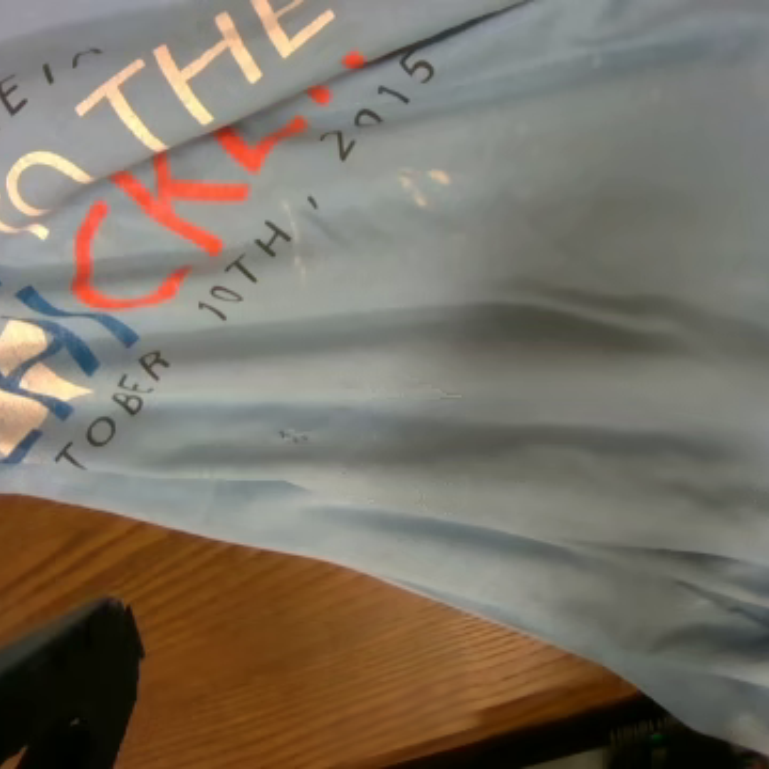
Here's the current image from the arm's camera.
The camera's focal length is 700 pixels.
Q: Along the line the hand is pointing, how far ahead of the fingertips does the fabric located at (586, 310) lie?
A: 20.8 cm in the pointing direction.
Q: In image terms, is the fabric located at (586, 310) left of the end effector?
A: nope
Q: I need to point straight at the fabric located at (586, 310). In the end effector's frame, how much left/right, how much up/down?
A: Move 5.2 cm to the right and 2.3 cm down.
